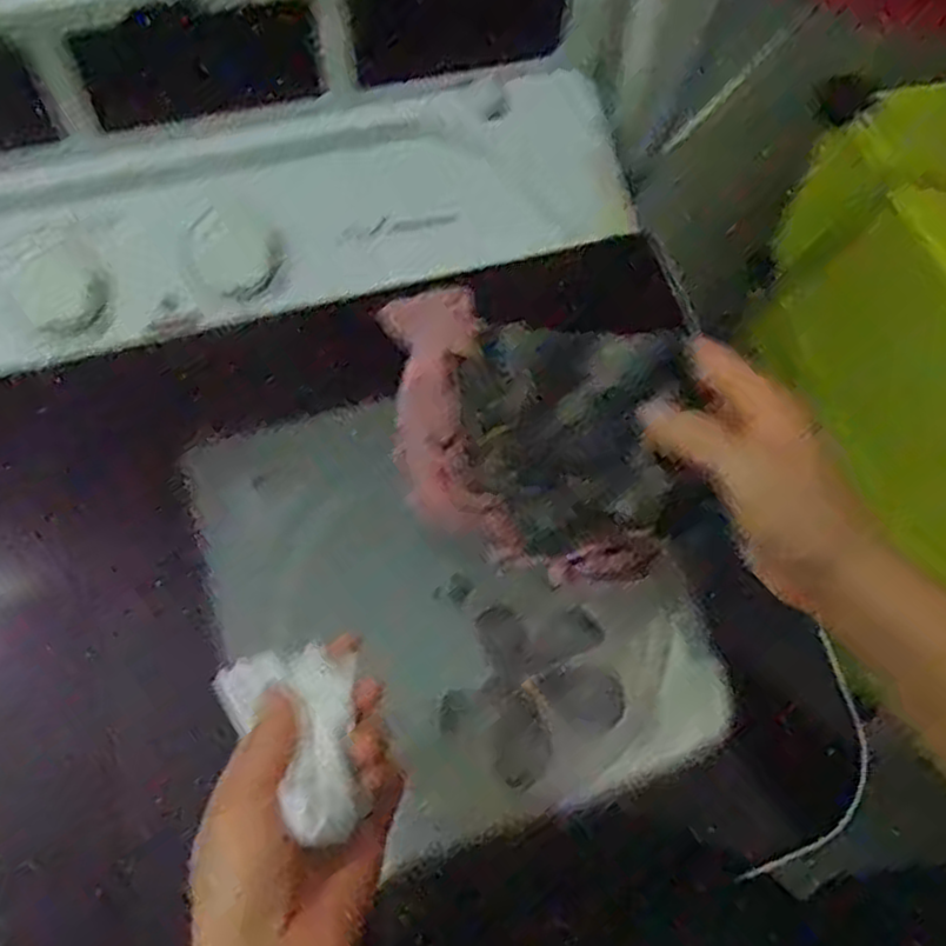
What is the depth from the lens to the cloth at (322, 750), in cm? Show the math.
Edge pixels: (310, 642), (310, 848)
Physical span parallel to the image plane ~ 8.5 cm
Apparent span = 848 - 642 = 206 px
Focal length ~ 870 px
Distance from the camera = focal length * physical span / apparent span = 870 * 8.5 / 206 = 35.9 cm
